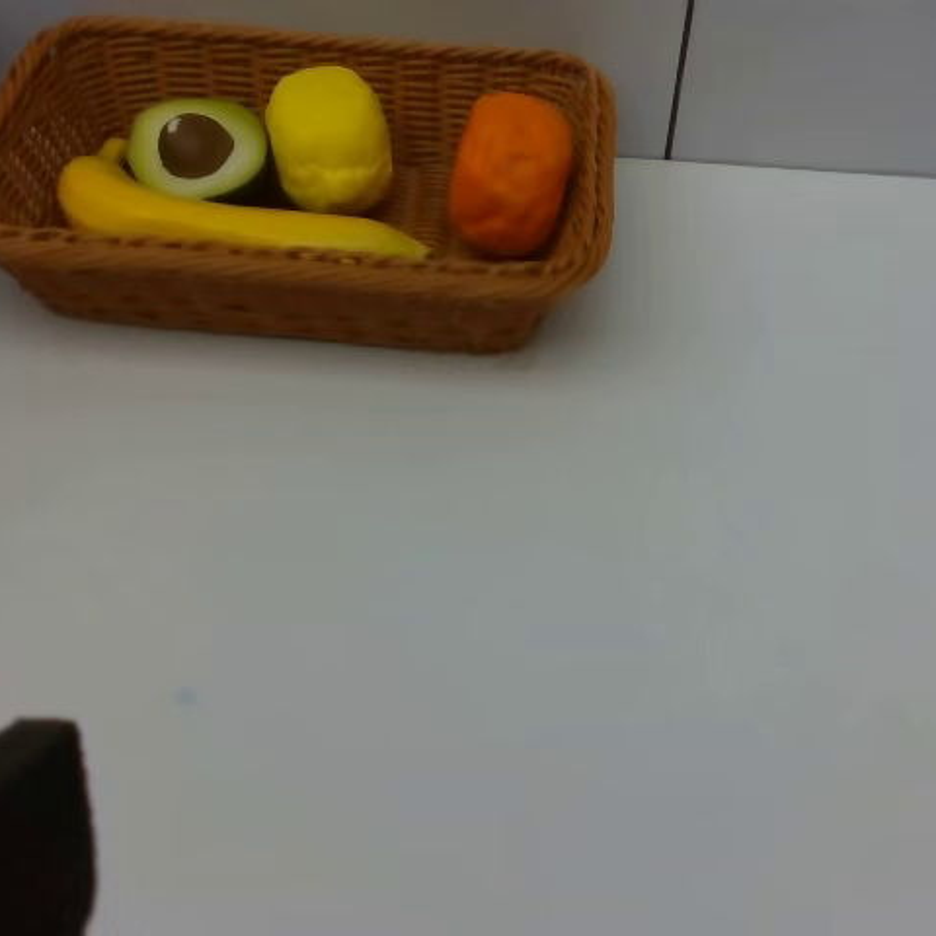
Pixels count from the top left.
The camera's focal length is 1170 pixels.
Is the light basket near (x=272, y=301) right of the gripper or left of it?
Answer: left
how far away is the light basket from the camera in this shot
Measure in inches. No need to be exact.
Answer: ~21 inches
